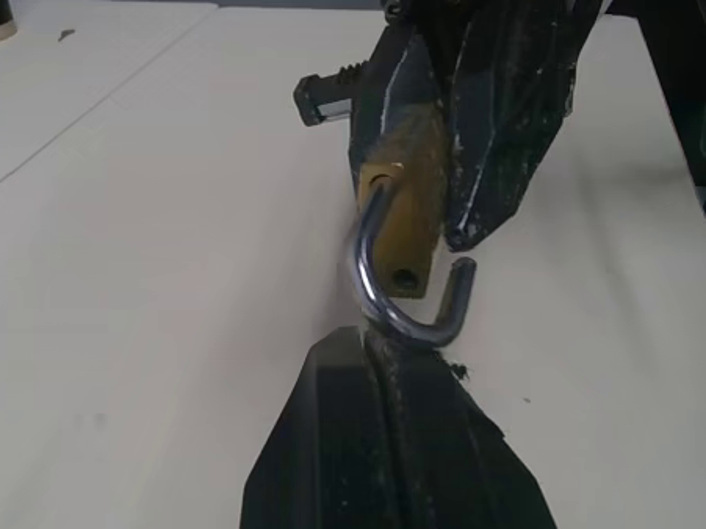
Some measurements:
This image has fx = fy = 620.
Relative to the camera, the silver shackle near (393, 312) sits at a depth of 8.4cm.
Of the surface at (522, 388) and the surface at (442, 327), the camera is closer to the surface at (442, 327).
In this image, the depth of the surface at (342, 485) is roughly 6.2cm.
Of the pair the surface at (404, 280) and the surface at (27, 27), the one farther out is the surface at (27, 27).
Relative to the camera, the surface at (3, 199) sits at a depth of 32.5cm.
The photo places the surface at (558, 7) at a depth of 13.2cm.
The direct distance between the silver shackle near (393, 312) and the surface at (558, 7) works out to 8.5cm.
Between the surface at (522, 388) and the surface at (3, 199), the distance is 28.2cm.
